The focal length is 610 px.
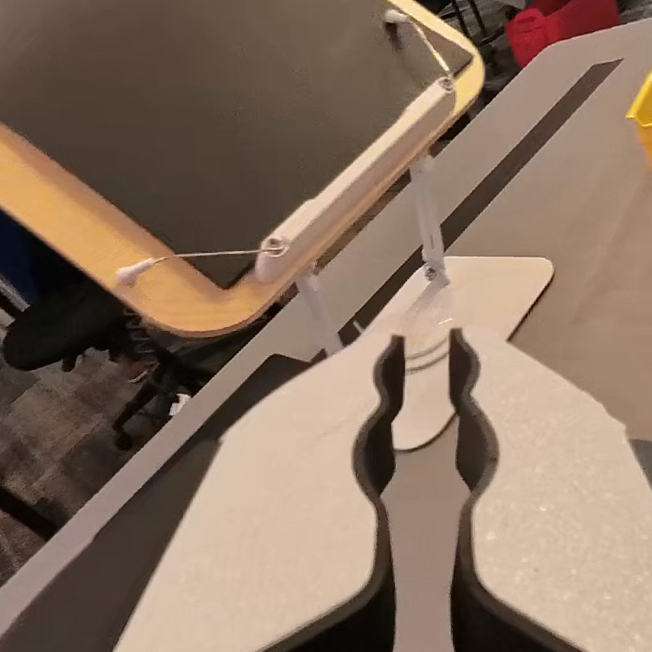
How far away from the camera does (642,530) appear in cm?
7.0

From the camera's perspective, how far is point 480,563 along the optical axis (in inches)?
2.73

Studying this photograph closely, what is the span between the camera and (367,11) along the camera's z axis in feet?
1.684

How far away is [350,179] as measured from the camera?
41.4 cm

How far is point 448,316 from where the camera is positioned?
536 millimetres

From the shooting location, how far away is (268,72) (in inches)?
18.68
